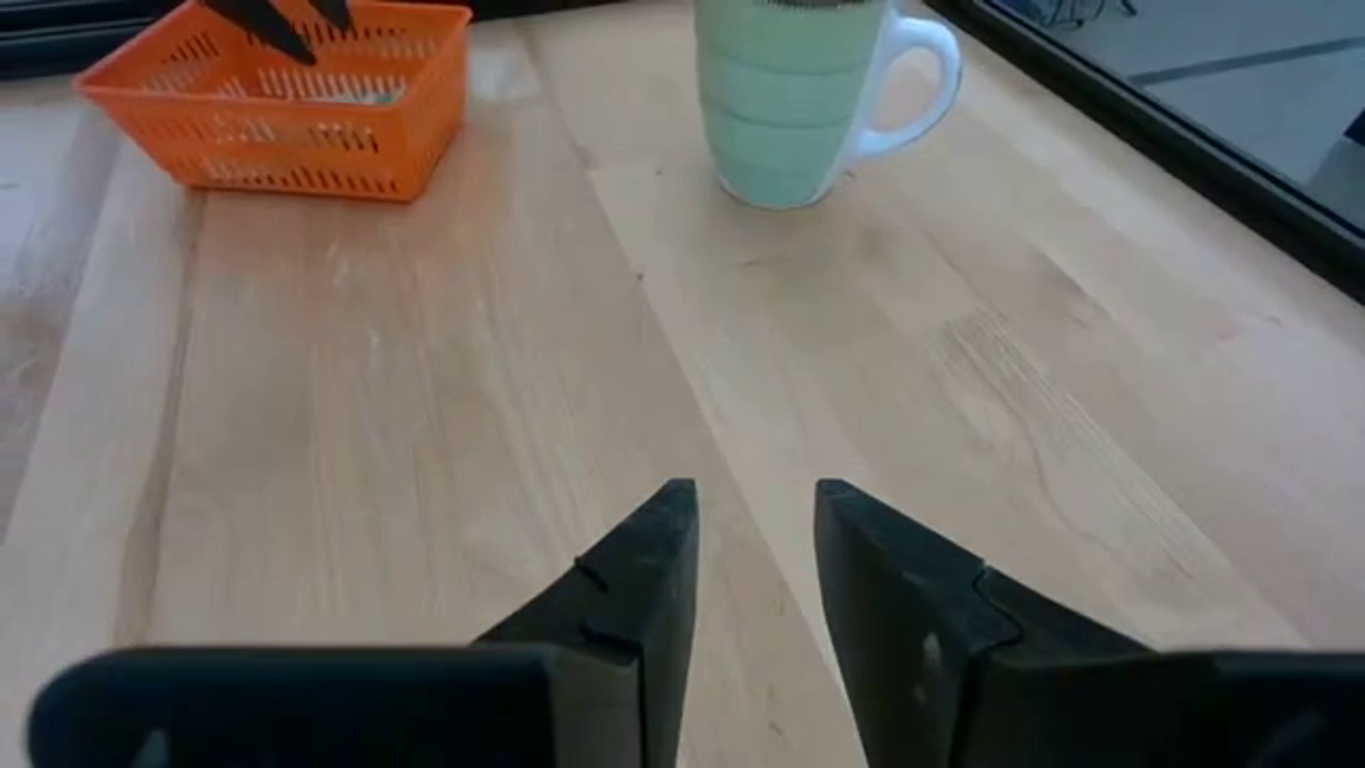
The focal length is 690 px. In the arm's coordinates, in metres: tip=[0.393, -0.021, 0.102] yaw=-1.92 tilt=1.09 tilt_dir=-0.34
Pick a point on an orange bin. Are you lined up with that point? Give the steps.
Orange bin: pixel (248, 120)
Spot straight below the gripper: (728, 720)
Error right in the picture ~ -0.209 m
Error up in the picture ~ 0.235 m
Picture right, in the arm's axes = (cos(yaw), sin(yaw)) = (cos(-1.92), sin(-1.92)) = (-0.342, -0.940)
Picture up, in the arm's axes = (-sin(yaw), cos(yaw)) = (0.940, -0.342)
Move = error right * picture right + error up * picture up = -0.209 * (-0.342, -0.940) + 0.235 * (0.940, -0.342) = (0.292, 0.116) m
New position = tip + move = (0.393, -0.021) + (0.292, 0.116) = (0.685, 0.095) m
Distance to move = sqrt(0.292**2 + 0.116**2) = 0.314 m
Lined up (within 0.02 m)? 0.314 >= 0.02, so no
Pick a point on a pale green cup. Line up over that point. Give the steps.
Pale green cup: pixel (794, 60)
Spot straight below the gripper: (728, 720)
Error right in the picture ~ 0.032 m
Error up in the picture ~ 0.221 m
Picture right, in the arm's axes = (cos(yaw), sin(yaw)) = (cos(-1.92), sin(-1.92)) = (-0.342, -0.940)
Picture up, in the arm's axes = (-sin(yaw), cos(yaw)) = (0.940, -0.342)
Move = error right * picture right + error up * picture up = 0.032 * (-0.342, -0.940) + 0.221 * (0.940, -0.342) = (0.197, -0.106) m
New position = tip + move = (0.393, -0.021) + (0.197, -0.106) = (0.590, -0.127) m
Distance to move = sqrt(0.197**2 + (-0.106)**2) = 0.224 m
Lined up to begin with (within 0.02 m)? 0.224 >= 0.02, so no
